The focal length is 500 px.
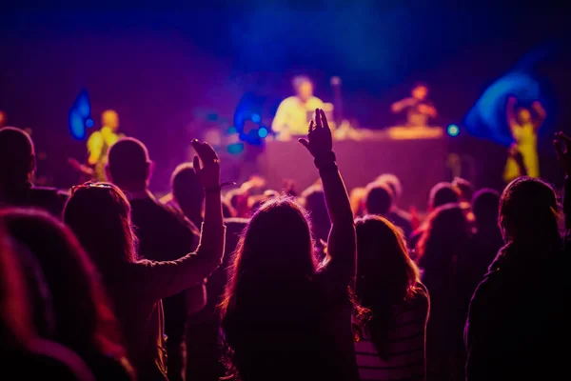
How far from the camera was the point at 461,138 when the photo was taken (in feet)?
35.3

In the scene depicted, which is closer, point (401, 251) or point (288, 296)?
point (288, 296)

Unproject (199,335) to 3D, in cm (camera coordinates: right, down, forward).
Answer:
(-66, 111, 380)

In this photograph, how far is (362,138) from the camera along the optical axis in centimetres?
848

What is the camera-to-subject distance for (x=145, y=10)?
11867mm

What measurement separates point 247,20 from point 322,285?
39.6 ft

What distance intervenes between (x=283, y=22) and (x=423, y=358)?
12.2 metres

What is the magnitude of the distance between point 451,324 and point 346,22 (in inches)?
438

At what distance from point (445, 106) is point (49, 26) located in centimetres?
1037

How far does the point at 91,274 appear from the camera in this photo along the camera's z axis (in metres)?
1.34

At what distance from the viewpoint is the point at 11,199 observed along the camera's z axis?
3088mm

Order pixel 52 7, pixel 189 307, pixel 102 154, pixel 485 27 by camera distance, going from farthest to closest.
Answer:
pixel 485 27, pixel 52 7, pixel 102 154, pixel 189 307

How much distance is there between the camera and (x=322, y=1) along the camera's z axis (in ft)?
42.1

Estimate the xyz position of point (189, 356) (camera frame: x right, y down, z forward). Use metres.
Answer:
(-0.74, 1.29, 3.87)

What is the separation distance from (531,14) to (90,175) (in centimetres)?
1313

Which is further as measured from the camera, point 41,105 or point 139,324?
point 41,105

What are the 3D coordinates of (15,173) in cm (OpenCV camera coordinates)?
(-171, -11, 316)

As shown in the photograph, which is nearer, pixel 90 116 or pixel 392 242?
pixel 392 242

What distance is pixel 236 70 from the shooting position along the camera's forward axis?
45.6 ft

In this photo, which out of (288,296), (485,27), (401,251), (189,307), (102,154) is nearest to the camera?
(288,296)

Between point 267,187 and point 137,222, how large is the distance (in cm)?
535

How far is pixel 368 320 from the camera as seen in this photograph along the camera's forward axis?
2.32 m

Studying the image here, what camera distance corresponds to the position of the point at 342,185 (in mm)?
2160
